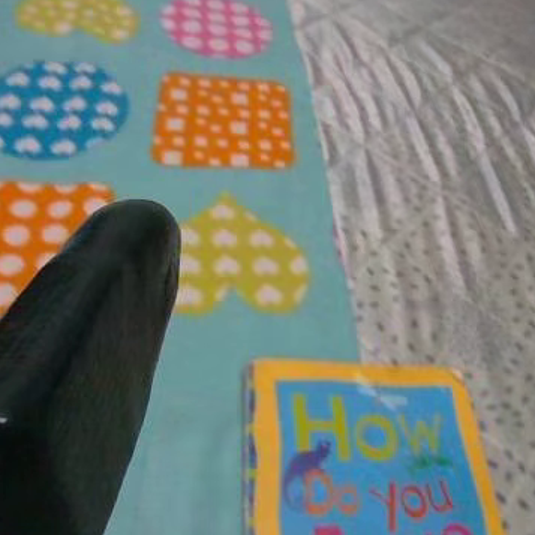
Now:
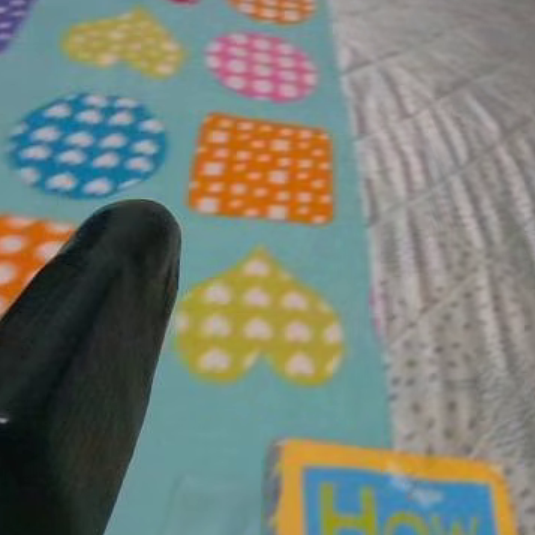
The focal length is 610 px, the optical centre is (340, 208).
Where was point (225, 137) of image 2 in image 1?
[185, 94]
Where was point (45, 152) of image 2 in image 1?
[9, 118]
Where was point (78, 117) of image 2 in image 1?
[39, 84]
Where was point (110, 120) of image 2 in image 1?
[70, 85]
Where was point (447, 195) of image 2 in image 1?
[403, 135]
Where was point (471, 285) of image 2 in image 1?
[429, 215]
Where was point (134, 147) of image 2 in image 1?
[96, 109]
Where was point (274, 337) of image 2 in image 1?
[243, 272]
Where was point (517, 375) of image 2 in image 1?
[475, 292]
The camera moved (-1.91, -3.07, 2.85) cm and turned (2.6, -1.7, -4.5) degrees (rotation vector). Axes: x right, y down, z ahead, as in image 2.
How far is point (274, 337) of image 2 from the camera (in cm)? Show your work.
In image 1: (243, 272)
Lens distortion: small
With the camera's turn undone = (243, 272) rotated by (-2.6, 1.7, 4.5) degrees = (255, 293)
Shift in y = 293 - 337 = -44 px
Pixels from centre = 293 - 208 = 85 px
Depth = (focal length * move down - pixels from centre * move ahead) / shift = (610 * (-3.07) - 85 * 2.85) / (-44) = (-1872.7 - 242.25) / (-44) = -2114.95 / (-44) = 48.1 cm
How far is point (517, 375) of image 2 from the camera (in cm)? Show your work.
In image 1: (475, 292)
Lens distortion: small
With the camera's turn undone = (475, 292) rotated by (-2.6, 1.7, 4.5) degrees = (487, 332)
Shift in y = 332 - 375 = -43 px
Pixels from centre = 332 - 208 = 124 px
Depth = (focal length * move down - pixels from centre * move ahead) / shift = (610 * (-3.07) - 124 * 2.85) / (-43) = (-1872.7 - 353.4) / (-43) = -2226.1 / (-43) = 51.8 cm
